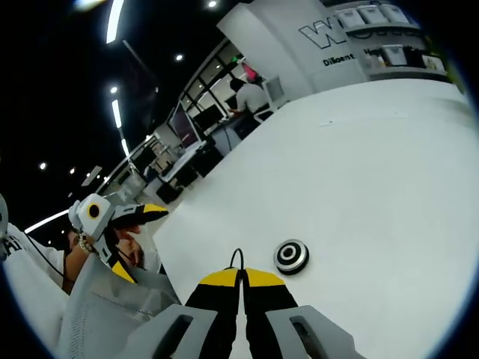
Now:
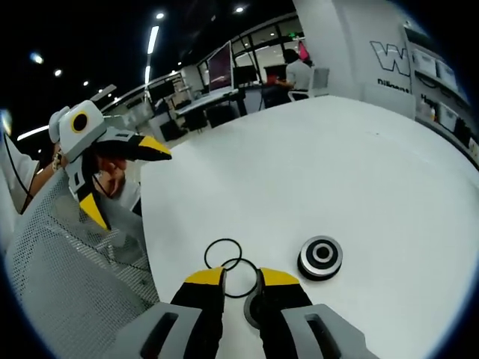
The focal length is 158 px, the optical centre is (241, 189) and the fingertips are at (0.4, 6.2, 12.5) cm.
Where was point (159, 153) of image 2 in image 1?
[159, 213]
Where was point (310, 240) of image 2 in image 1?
[279, 246]
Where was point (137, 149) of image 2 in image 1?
[143, 215]
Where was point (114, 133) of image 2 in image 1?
[121, 210]
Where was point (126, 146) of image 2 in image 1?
[134, 216]
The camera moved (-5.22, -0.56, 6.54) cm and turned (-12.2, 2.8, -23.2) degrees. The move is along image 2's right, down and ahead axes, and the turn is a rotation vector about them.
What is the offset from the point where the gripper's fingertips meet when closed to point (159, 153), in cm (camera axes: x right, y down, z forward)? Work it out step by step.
Same point in image 1: (159, 213)
Lens distortion: too large to triangulate
Depth by eye ≈ 16.7 cm
Right of the camera ≈ -9.8 cm
Down from the camera ≈ -4.3 cm
From the fingertips = (right, down, depth) − fingertips = (-9.8, -4.3, 16.7) − (0.4, 6.2, 12.5) = (-10.2, -10.5, 4.2) cm
Between the fingers? no
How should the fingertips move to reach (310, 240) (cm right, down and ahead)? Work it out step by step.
Same point in image 1: (279, 246)
Lens distortion: too large to triangulate
Depth by eye ≈ 13.6 cm
Right of the camera ≈ 6.6 cm
Down from the camera ≈ 4.8 cm
From the fingertips = (right, down, depth) − fingertips = (6.6, 4.8, 13.6) − (0.4, 6.2, 12.5) = (6.2, -1.4, 1.1) cm
Between the fingers? no
